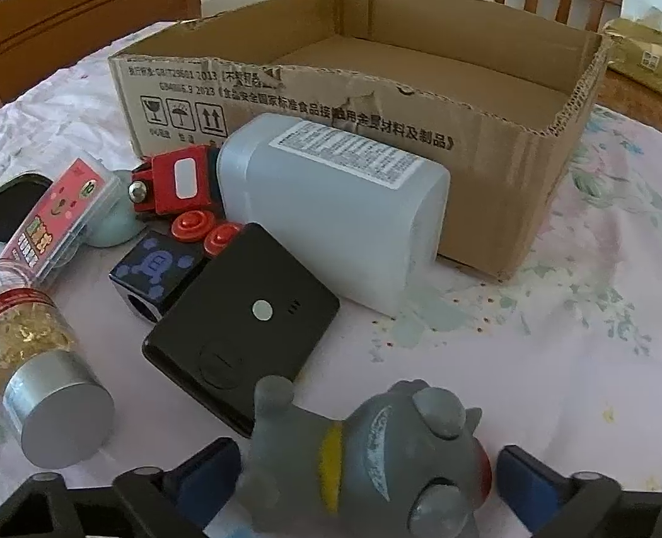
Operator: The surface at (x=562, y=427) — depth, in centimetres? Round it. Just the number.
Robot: 15
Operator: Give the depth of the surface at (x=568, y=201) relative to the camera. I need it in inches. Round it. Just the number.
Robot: 10
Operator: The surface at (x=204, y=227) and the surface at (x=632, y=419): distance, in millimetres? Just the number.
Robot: 193
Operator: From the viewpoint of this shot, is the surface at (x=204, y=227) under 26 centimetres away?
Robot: Yes
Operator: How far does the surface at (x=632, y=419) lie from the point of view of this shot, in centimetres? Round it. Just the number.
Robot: 15
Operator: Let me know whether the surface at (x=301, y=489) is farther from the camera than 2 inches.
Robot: Yes
